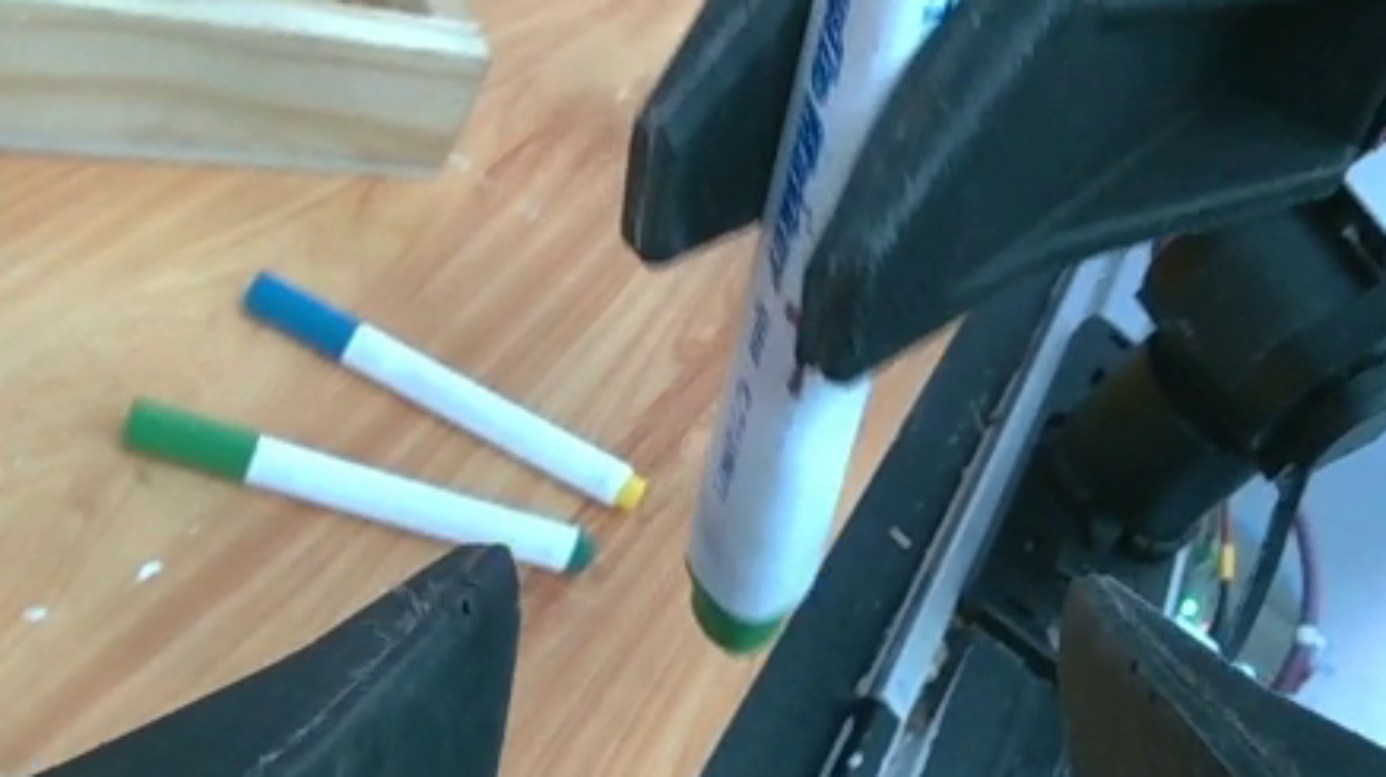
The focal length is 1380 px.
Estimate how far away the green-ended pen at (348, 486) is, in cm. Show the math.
Physical span: about 12.0 cm
Opposite edges: (125, 420), (587, 557)
Apparent span = sqrt((587 - 125)^2 + (557 - 420)^2) = 482 px
Distance from the camera = focal length * physical span / apparent span = 1380 * 12.0 / 482 = 34.4 cm
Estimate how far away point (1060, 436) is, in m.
0.509
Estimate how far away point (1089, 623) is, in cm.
13.3
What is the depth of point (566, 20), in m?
0.541
